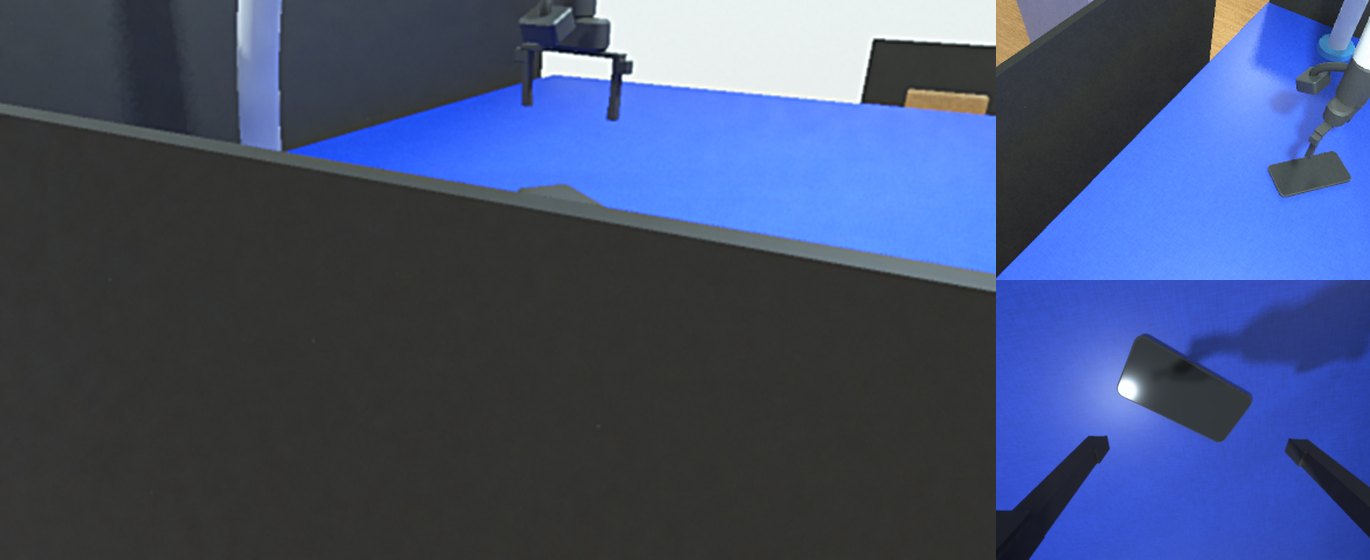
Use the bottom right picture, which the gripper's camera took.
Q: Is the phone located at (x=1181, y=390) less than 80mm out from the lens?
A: no
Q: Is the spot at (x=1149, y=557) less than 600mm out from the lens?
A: yes
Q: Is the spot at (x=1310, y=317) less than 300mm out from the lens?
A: yes
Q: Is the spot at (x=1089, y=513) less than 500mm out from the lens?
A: yes
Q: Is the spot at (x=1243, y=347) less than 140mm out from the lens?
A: no
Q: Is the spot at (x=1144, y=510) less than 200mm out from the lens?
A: no
